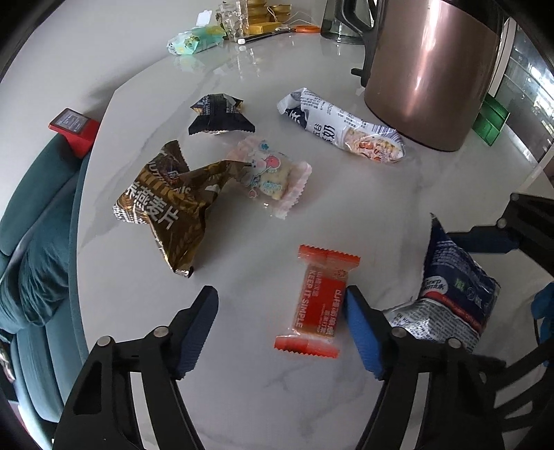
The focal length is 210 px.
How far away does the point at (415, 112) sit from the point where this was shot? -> 6.0 inches.
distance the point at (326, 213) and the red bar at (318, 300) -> 2.6 inches.
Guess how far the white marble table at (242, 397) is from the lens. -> 3.8 inches.
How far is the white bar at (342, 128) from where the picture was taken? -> 6.1 inches.
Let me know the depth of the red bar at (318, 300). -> 4.2 inches.
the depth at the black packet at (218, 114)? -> 6.5 inches.
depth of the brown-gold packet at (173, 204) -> 4.4 inches.
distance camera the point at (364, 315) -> 3.4 inches.
